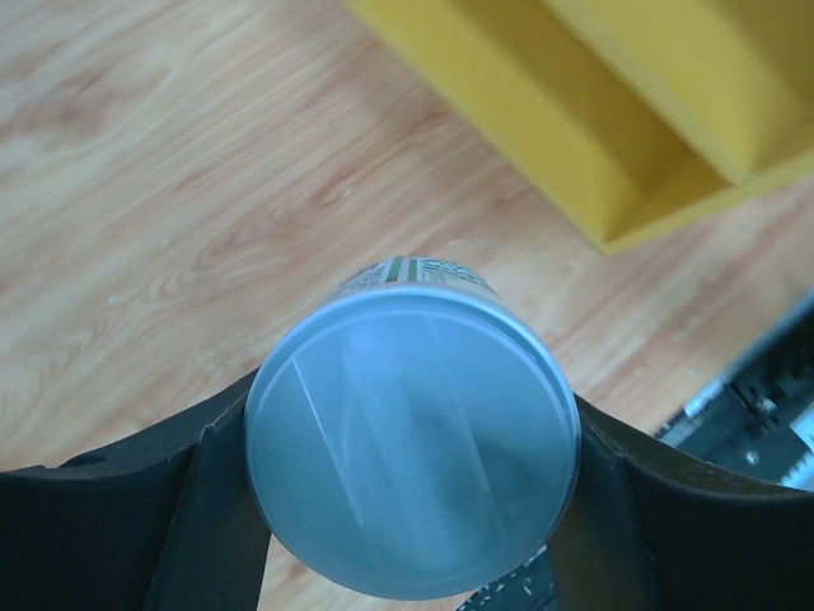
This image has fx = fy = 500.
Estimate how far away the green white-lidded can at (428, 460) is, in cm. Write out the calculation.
True span ≈ 6.5 cm
Edge pixels: (303, 321), (521, 563)
Span in pixels = √((521 - 303)² + (563 - 321)²) = 326 px
Distance = focal length × true span / span in pixels = 500 × 6.5 / 326 = 10.0 cm
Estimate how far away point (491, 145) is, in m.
0.474
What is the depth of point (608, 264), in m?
0.477
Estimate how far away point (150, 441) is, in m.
0.082
